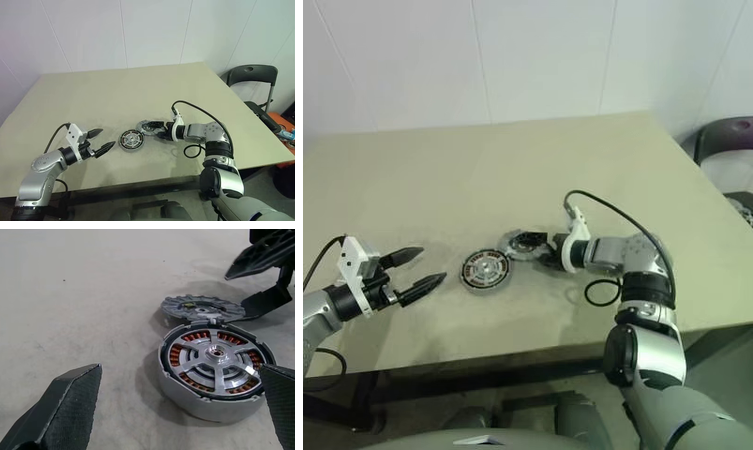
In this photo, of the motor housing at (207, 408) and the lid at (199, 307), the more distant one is the lid.
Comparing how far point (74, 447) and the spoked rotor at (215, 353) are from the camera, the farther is the spoked rotor at (215, 353).
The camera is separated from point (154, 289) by 13.1 inches.
